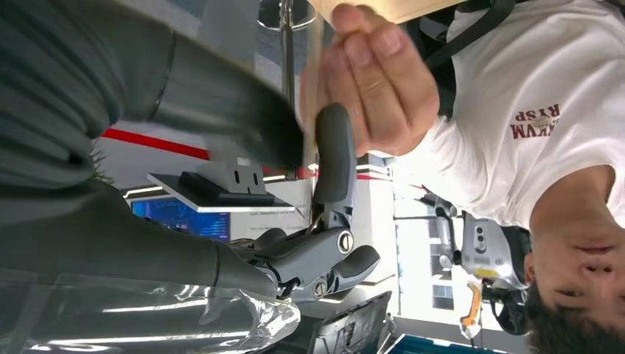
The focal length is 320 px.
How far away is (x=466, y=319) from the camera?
1523mm

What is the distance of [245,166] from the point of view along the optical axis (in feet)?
3.846

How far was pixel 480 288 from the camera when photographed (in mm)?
1503

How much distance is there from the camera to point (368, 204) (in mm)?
5396

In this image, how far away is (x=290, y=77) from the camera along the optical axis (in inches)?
60.93

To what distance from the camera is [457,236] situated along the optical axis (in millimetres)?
1768
